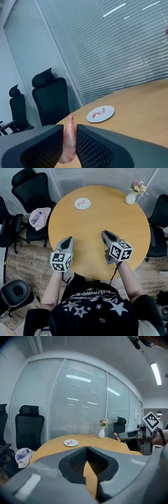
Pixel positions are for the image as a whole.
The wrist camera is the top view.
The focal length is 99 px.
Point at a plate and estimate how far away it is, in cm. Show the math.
Location: (100, 115)
Edge pixels: (86, 119), (114, 109)
Size in the image = sqrt((114 - 86)**2 + (119 - 109)**2) = 30 px
Real size ~ 15.4 cm
Distance = focal length * real size / size in the image = 99 * 15.4 / 30 = 50.8 cm
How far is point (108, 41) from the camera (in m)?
0.706
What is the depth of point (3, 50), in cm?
173.6
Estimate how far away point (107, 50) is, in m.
0.732
